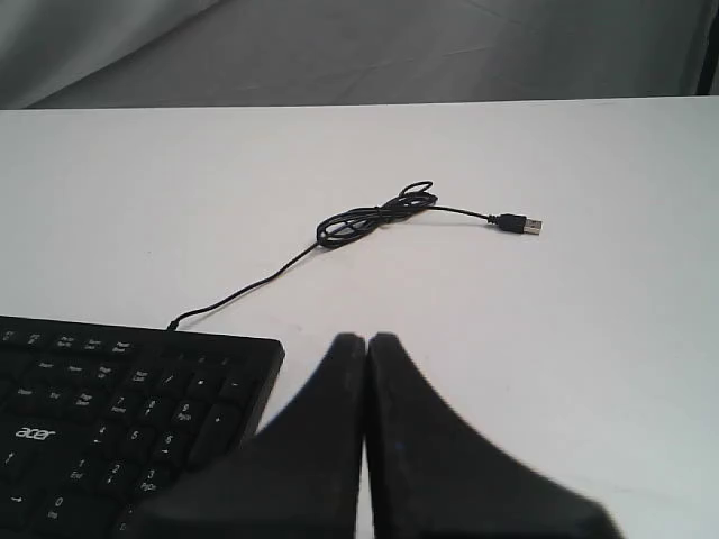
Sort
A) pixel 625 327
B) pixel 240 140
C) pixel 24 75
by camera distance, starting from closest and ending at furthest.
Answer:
pixel 625 327 < pixel 240 140 < pixel 24 75

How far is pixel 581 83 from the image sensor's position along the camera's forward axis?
39.40 inches

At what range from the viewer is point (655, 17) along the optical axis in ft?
2.988

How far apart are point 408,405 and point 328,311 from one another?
305mm

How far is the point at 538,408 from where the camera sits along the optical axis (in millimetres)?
307

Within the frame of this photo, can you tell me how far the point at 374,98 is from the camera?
108.6cm

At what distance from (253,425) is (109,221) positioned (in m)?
0.294

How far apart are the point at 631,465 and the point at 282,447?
10.40 inches

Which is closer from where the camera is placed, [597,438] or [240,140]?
[597,438]

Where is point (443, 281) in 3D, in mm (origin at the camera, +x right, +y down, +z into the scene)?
(61, 25, 401)

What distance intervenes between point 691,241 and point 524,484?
417 millimetres

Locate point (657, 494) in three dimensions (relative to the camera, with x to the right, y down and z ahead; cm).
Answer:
(14.1, 11.7, 26.3)

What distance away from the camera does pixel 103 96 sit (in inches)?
45.65

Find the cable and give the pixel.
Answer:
(371, 217)

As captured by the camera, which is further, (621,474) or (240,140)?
(240,140)

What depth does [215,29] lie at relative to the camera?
104.5 cm

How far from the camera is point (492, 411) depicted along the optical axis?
1.010 ft

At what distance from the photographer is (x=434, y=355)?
1.133ft
